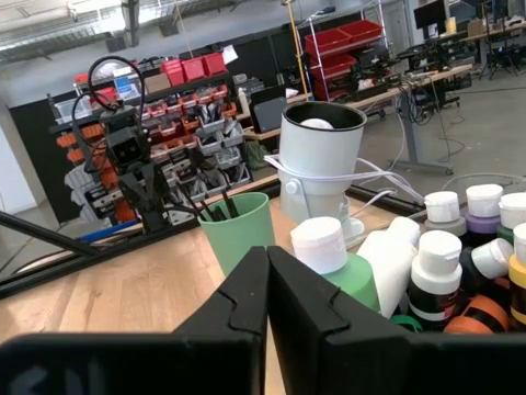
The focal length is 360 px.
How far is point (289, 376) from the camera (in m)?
0.079
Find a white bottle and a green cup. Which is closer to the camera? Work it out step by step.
White bottle: at (387, 248), depth ≈ 30.2 cm
Green cup: at (239, 234), depth ≈ 38.9 cm
Compare the depths: 30.2 < 38.9
Closer: white bottle
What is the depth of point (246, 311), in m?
0.066
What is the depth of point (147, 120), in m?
2.152
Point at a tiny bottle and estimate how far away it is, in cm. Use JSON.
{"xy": [436, 270], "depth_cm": 26.7}
